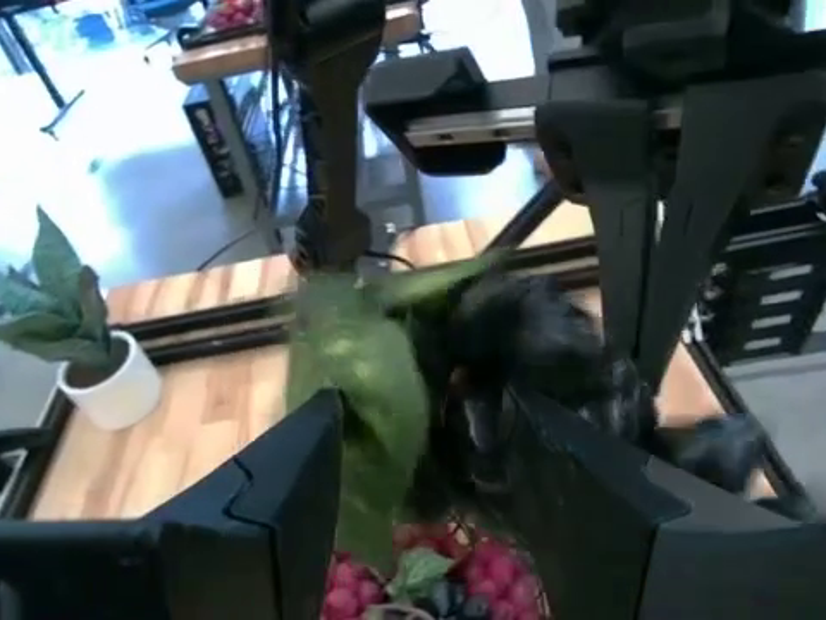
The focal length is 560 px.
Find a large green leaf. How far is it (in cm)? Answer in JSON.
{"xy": [57, 264], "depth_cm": 57.9}
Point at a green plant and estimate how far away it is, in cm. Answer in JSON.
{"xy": [52, 326], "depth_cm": 55.3}
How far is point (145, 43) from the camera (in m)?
4.59
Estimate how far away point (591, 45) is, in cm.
15.4
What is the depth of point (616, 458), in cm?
7.4
